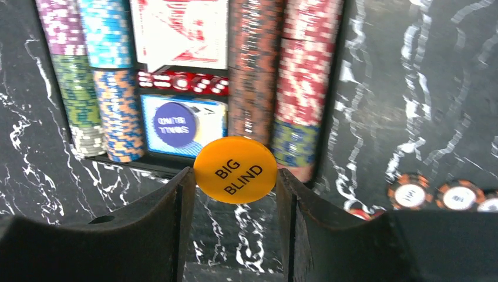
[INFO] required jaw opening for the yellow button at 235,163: 4.6 centimetres
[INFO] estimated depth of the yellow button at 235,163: 14.0 centimetres
